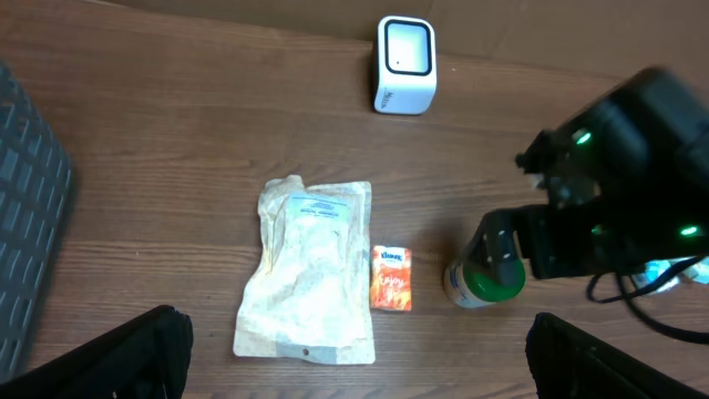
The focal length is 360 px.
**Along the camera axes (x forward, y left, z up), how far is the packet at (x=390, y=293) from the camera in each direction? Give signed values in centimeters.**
(43.0, -4.1, -11.0)

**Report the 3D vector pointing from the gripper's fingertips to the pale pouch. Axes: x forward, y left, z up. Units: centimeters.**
(30.8, 5.7, -10.0)

